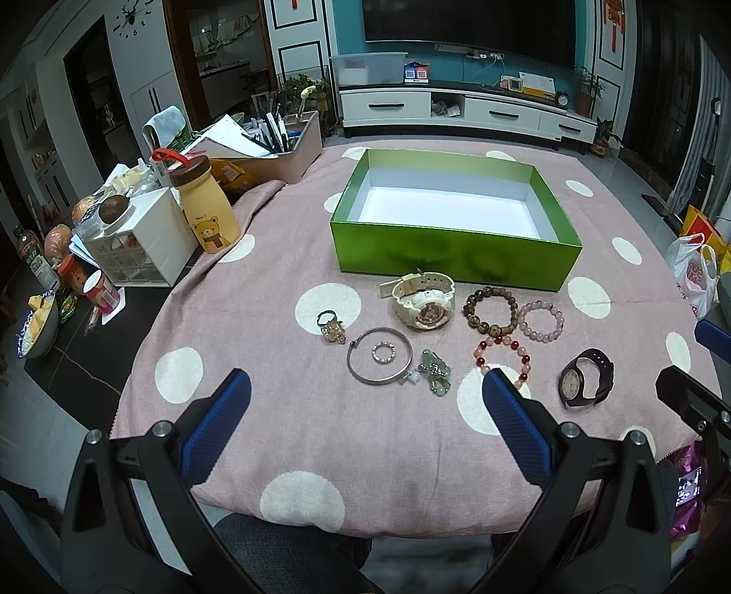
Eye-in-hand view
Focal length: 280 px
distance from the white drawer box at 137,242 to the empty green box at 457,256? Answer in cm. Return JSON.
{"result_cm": 40.4}
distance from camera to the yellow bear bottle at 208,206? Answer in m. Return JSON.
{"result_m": 0.334}
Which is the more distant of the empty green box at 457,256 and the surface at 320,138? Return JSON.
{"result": "surface at 320,138"}
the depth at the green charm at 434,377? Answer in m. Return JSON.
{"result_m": 0.243}
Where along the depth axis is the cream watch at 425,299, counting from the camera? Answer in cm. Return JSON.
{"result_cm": 25.0}
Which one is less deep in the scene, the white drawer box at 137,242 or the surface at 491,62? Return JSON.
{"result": "white drawer box at 137,242"}
